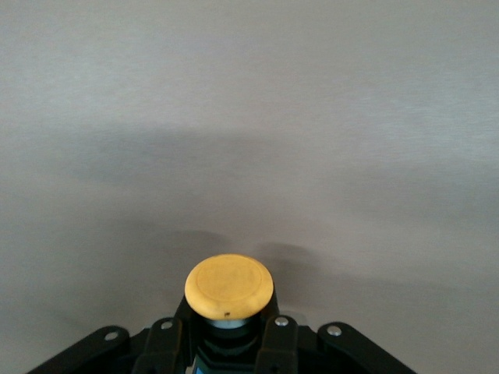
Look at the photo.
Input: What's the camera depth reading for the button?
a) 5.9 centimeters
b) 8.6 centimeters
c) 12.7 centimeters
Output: c
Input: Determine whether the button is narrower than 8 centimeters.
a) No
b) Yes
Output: b
